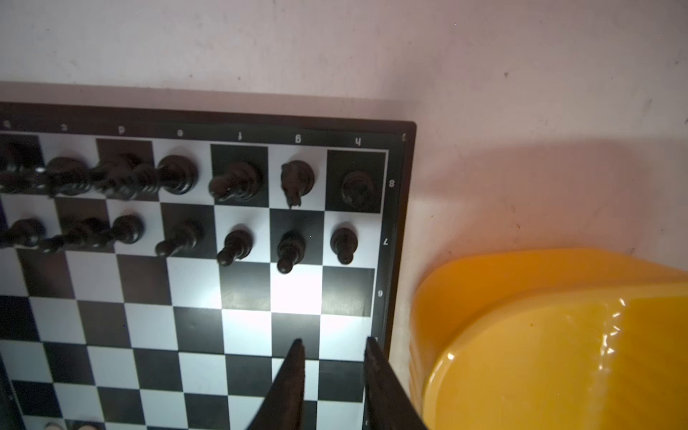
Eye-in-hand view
**Give the 3D coordinates of the black pawn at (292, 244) relative to the camera origin, in cm, with the axis convention x right, y down, z forward.**
(-2.2, 1.6, 13.6)

